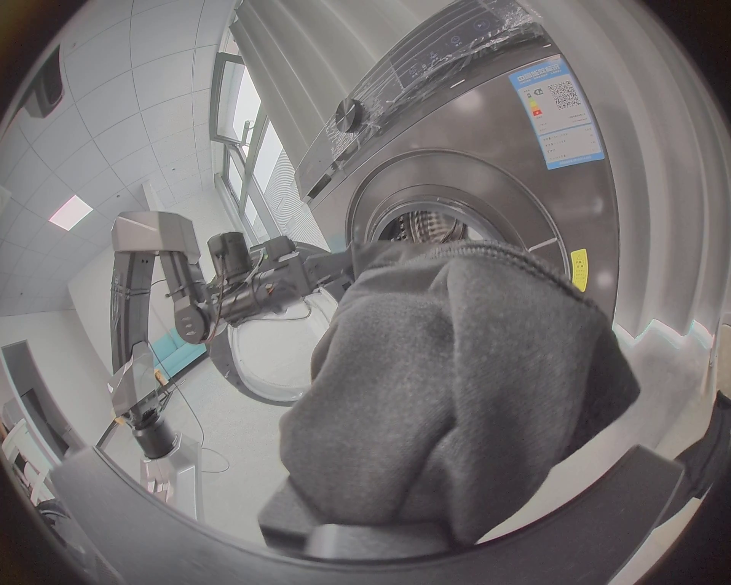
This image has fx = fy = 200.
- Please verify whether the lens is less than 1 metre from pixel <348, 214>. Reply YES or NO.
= YES.
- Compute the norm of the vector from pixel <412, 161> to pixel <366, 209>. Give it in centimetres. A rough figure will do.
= 15
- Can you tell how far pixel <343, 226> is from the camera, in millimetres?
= 455
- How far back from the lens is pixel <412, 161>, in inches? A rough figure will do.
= 10
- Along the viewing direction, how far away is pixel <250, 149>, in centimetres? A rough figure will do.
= 181
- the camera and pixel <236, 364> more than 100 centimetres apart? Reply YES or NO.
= NO.
